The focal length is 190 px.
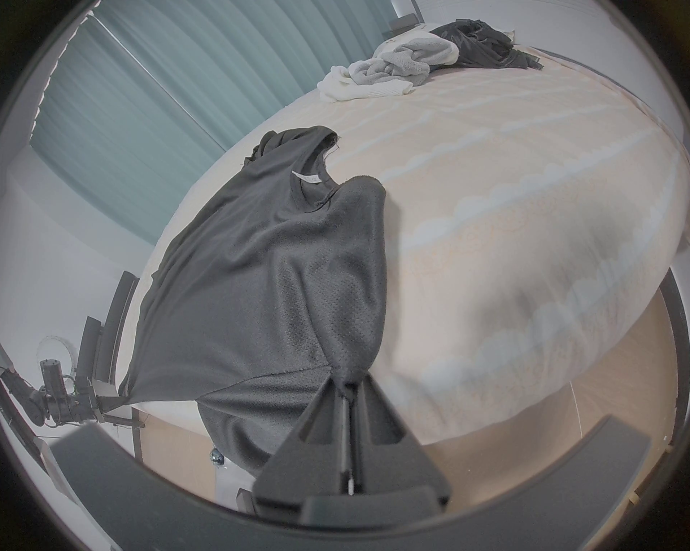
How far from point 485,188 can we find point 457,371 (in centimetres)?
11.5

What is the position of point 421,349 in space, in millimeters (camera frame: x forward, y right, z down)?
(85, 38, 36)

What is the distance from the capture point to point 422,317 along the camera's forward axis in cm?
9.1

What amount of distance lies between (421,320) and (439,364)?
0.077 ft

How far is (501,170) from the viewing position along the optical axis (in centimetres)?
10.1

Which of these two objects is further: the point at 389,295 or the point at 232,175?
the point at 232,175

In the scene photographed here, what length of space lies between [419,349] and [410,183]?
0.120 m

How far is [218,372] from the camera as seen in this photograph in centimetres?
13.8

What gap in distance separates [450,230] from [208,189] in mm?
796

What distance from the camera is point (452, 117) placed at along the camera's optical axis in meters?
0.152

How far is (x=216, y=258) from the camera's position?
0.191 m

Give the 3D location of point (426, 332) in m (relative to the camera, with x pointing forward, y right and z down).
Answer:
(0.087, 0.041, 0.028)

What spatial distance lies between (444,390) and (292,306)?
10.2cm

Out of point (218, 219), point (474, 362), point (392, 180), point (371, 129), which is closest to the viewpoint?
point (474, 362)

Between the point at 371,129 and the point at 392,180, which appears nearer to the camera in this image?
the point at 392,180

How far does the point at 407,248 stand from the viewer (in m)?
0.111

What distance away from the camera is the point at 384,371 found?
88 mm

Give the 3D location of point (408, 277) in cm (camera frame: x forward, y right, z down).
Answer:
(10.3, 3.6, 0.1)

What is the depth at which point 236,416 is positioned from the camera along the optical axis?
0.383ft

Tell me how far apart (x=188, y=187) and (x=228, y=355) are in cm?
210.4

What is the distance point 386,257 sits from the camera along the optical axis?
0.363ft

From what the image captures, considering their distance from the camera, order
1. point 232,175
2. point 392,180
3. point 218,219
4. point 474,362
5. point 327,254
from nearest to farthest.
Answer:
point 474,362
point 327,254
point 392,180
point 218,219
point 232,175

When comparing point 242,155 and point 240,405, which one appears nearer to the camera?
point 240,405
